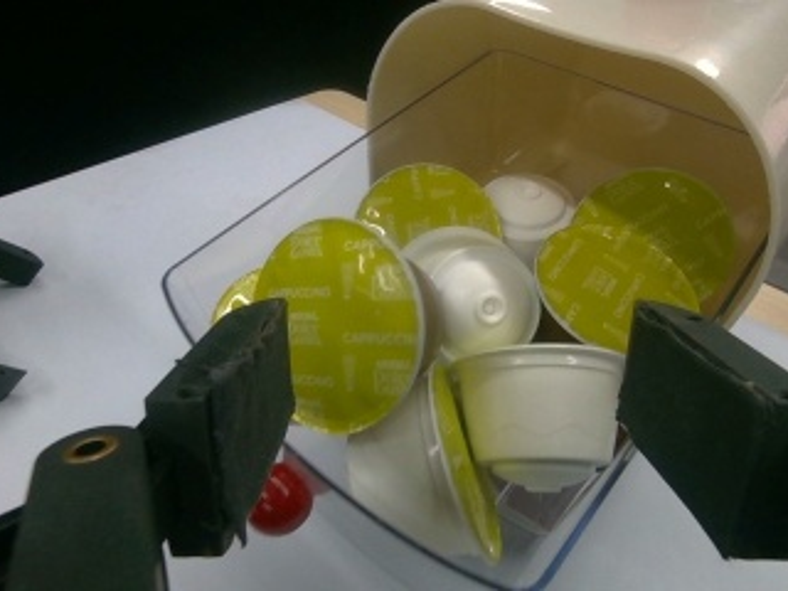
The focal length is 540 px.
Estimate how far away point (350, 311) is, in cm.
12.3
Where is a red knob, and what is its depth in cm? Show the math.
Location: (281, 501)
Endpoints: (271, 534), (299, 474)
Size in the image = √((299 − 271)² + (534 − 474)²) = 66 px
True size ≈ 1.5 cm
Depth = focal length × true size / size in the image = 540 × 1.5 / 66 = 12.3 cm
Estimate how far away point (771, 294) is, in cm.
42.9
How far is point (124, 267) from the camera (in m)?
0.360
